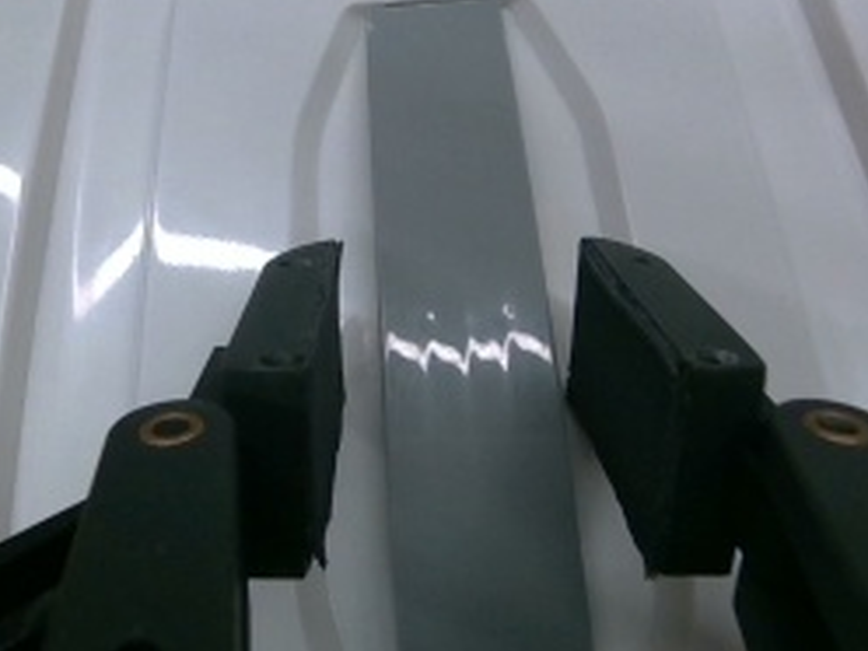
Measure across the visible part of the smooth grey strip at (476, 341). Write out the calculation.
Physical span ~ 2.2 cm
Endpoints: (385, 349), (549, 336)
Span in the image = sqrt((549 - 385)**2 + (349 - 336)**2) = 165 px
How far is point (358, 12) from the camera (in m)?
0.140
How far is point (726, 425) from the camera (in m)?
0.069
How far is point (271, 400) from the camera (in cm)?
7.0
